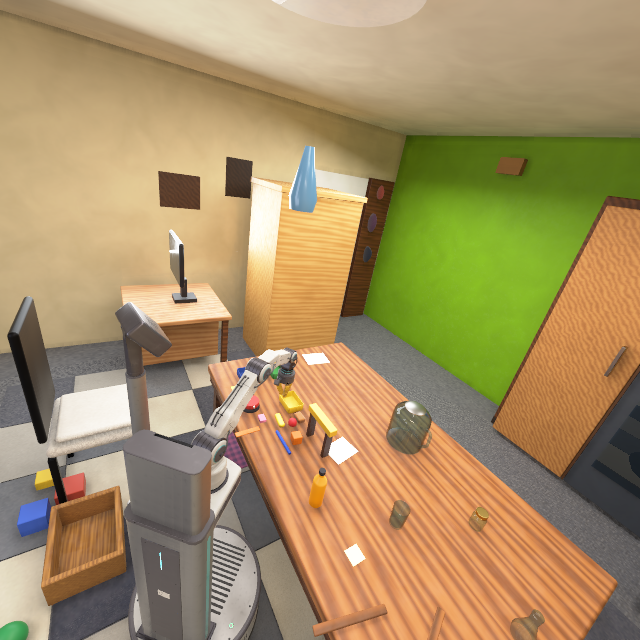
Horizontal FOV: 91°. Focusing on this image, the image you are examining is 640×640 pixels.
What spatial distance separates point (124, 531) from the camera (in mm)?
1829

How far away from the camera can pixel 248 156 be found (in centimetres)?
340.4

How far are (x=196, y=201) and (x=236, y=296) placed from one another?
3.998 ft

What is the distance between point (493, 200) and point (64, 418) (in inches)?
163.94

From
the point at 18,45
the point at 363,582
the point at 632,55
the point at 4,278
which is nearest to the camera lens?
the point at 363,582

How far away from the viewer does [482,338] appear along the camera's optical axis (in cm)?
368.8

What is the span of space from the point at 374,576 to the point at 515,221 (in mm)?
3409

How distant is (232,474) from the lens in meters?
1.27

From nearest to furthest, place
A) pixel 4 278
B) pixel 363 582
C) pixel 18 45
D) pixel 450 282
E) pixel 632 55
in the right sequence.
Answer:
1. pixel 363 582
2. pixel 632 55
3. pixel 18 45
4. pixel 4 278
5. pixel 450 282

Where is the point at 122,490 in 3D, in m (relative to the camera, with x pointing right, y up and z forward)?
(-1.276, -1.102, 2.039)

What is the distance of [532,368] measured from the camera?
281.4cm

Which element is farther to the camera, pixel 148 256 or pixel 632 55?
pixel 148 256

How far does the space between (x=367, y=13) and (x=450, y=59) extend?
733 millimetres

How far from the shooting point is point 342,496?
4.673 feet

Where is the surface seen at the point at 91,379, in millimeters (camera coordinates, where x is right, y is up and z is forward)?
(-2102, -547, 2902)

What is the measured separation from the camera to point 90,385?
111.48 inches

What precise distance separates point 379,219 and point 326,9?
3.53 meters

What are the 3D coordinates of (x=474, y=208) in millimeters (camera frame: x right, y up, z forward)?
(1772, 1279, 3619)

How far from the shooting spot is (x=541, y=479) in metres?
2.72

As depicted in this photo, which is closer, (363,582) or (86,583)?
(363,582)

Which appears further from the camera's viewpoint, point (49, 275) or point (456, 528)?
point (49, 275)

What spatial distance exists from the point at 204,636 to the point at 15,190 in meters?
3.38

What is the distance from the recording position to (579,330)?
249.8cm
